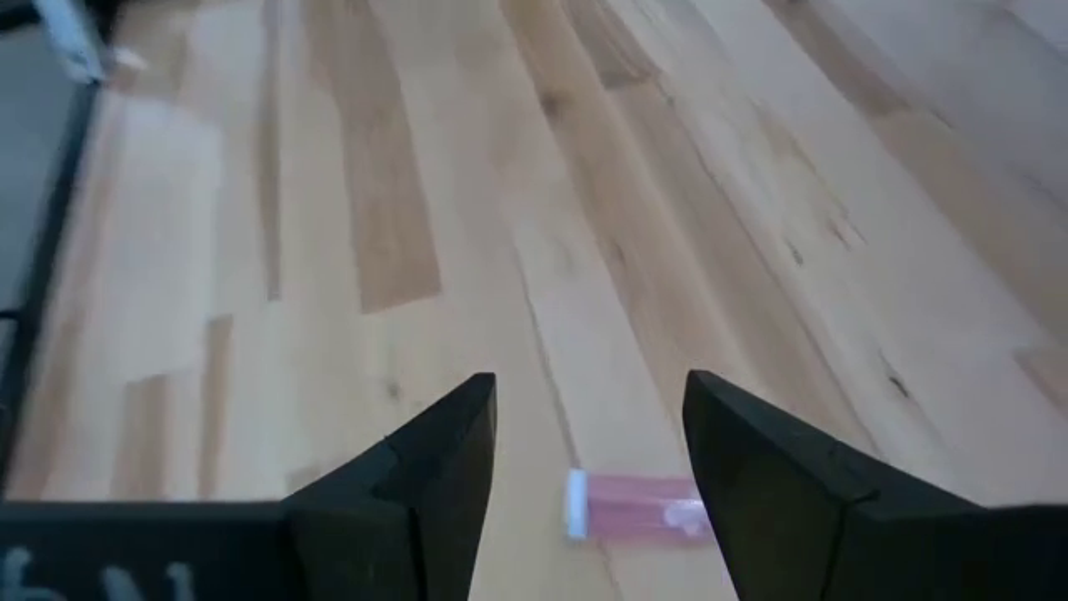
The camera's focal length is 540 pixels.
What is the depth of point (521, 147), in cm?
33.8
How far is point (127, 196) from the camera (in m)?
0.361
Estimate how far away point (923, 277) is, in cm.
26.2
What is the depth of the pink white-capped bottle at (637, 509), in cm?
21.6
